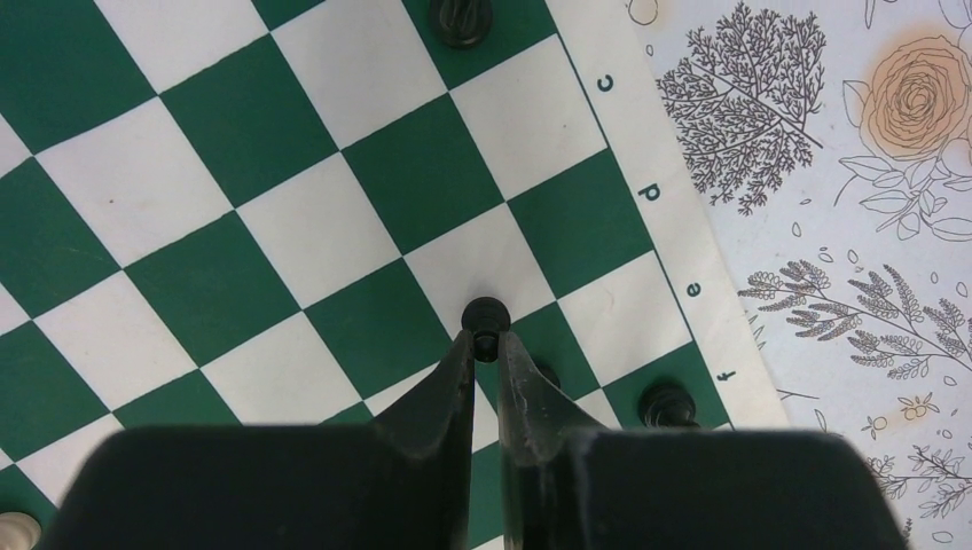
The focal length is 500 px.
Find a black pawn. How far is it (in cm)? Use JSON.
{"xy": [463, 28], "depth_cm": 14.0}
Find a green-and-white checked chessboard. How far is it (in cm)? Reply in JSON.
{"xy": [291, 177], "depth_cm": 14.9}
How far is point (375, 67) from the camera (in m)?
0.143
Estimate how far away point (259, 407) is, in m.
0.165
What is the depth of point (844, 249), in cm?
17.2
